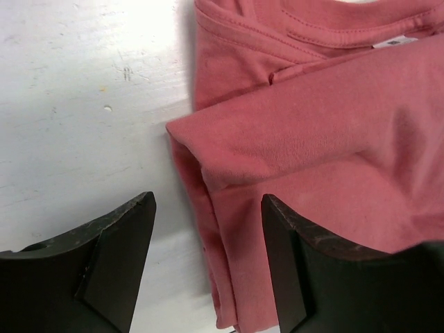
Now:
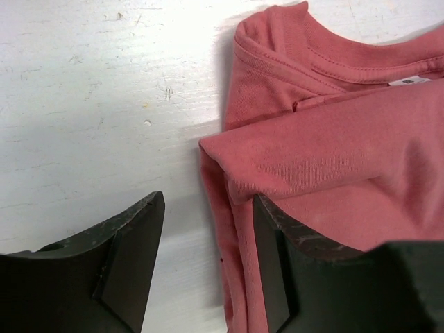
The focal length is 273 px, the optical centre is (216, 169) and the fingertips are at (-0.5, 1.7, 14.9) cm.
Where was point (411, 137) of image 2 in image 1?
[398, 104]
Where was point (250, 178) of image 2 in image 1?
[225, 163]
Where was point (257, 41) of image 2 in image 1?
[220, 6]
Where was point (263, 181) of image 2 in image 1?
[239, 164]
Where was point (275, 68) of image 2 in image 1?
[244, 35]
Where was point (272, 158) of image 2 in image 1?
[248, 138]
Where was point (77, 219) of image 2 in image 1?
[42, 220]
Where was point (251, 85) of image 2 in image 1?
[219, 57]
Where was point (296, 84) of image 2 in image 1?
[270, 53]
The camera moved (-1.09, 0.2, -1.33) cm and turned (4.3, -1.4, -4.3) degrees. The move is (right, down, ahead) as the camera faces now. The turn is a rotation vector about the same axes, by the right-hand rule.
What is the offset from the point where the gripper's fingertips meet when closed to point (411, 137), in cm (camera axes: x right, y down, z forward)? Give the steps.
Match in image 1: (398, 104)
Lens distortion: small
Without the rotation = (398, 104) rotated by (-4.3, 1.4, 4.3) degrees = (409, 138)
Shift in x = 409 - 411 = -2 px, too small to triangulate
Depth: about 15.6 cm
Right of the camera: about 11.3 cm
Down from the camera: about -1.9 cm
Offset = (right, down, depth) - fingertips = (11.3, -1.9, 15.6) - (-0.5, 1.7, 14.9) = (11.8, -3.6, 0.7) cm
Between the fingers? no
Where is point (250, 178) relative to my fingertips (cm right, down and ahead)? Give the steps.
Match in image 1: (225, 163)
Lens distortion: small
Without the rotation = (225, 163) rotated by (-4.3, 1.4, 4.3) degrees = (231, 184)
Shift in x = 231 - 250 = -19 px
Pixels from centre = 231 - 216 = 15 px
Depth = (focal length * move right - pixels from centre * move ahead) / shift = (273 * (-1.09) - 15 * (-1.33)) / (-19) = (-297.57 - (-19.95)) / (-19) = -277.62 / (-19) = 14.6 cm
Right of the camera = (x - centre x) * depth / focal length = (250 - 216) * 14.6 / 273 = 1.8 cm
Down from the camera = (y - centre y) * depth / focal length = (178 - 169) * 14.6 / 273 = 0.5 cm
Offset = (right, down, depth) - fingertips = (1.8, 0.5, 14.6) - (-0.5, 1.7, 14.9) = (2.3, -1.2, -0.3) cm
Between the fingers? maybe
